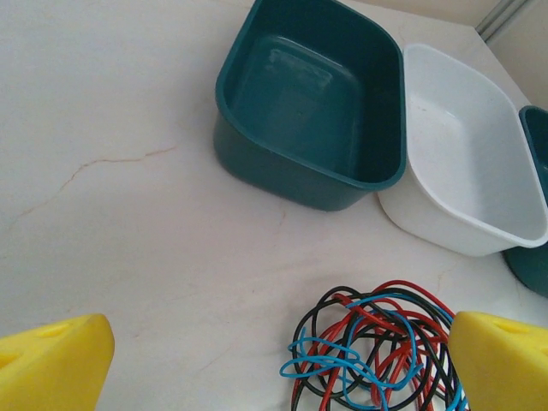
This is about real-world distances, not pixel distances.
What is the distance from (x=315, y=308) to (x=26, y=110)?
10.17 inches

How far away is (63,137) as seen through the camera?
0.25 m

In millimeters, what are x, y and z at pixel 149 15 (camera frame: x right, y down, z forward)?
(-130, -196, 345)

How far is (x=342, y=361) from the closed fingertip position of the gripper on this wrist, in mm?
121

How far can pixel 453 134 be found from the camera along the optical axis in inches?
17.44

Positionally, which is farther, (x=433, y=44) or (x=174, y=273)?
(x=433, y=44)

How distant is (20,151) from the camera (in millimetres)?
233

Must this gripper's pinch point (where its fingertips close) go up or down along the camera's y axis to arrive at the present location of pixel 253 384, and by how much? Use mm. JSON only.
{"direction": "down", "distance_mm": 81}

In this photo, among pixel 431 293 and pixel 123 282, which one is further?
pixel 431 293

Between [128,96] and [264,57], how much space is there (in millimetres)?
159

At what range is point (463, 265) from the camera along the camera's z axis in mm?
335

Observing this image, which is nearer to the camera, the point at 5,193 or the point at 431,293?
the point at 5,193

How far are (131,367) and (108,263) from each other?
67 mm

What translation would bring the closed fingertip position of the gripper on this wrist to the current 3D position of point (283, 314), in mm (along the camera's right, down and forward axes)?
(5, 45, 152)

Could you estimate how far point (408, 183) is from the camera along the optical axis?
28.3 centimetres

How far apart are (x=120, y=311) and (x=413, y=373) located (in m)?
0.19

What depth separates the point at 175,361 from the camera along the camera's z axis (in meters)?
0.21

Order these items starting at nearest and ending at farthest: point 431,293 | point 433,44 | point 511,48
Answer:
point 431,293
point 433,44
point 511,48

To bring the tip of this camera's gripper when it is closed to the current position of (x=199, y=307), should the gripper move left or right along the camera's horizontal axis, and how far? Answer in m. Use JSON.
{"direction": "left", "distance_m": 0.052}

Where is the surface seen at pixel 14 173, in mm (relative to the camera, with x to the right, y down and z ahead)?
(-176, -21, 225)

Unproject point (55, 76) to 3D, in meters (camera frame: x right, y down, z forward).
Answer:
(-0.179, -0.105, 0.271)

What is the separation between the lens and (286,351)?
0.23 metres

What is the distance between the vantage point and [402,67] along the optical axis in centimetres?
35.0

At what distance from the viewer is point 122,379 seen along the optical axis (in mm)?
192

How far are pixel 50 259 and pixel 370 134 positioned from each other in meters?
0.29

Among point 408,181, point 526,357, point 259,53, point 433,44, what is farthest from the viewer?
point 433,44

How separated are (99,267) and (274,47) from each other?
0.995 feet
